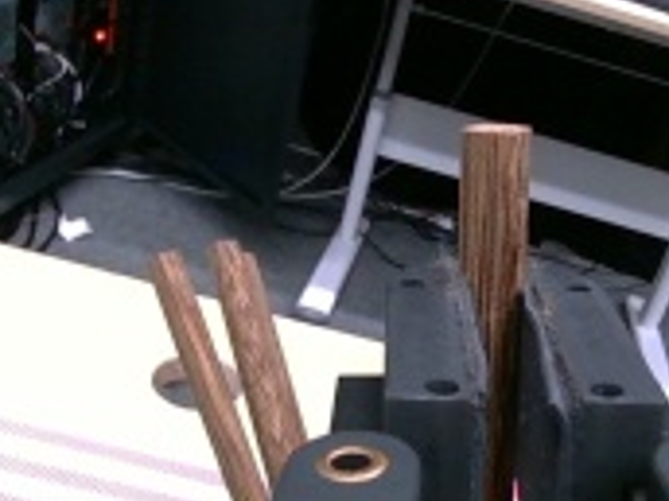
Query: Between the spot at (281, 157) and the spot at (114, 33), which is nearer the lens?
Result: spot at (281, 157)
Query: what is distance of the spot at (266, 367) to the camera
Measure in meters. A rough figure will do. Number only.
Result: 0.2
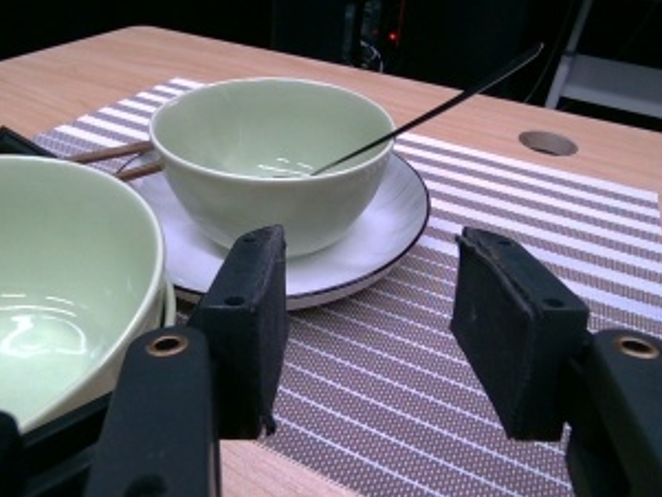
Query: Between the spot at (49, 67) and the spot at (86, 225), which is nearer the lens?
Result: spot at (86, 225)
Query: what is distance of the spot at (29, 324) to the camera
Measure in meters. A rough figure will do. Number only.
Result: 0.2
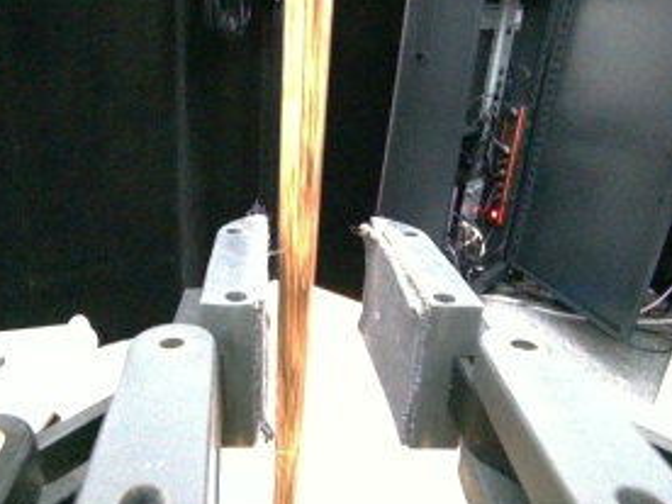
Query: Between the spot at (96, 69) and the spot at (349, 37), which is nearer the lens?
Result: spot at (96, 69)
Query: what is distance of the spot at (456, 115) to the camera
Measure in meters. A rough figure will do. Number only.
Result: 1.5
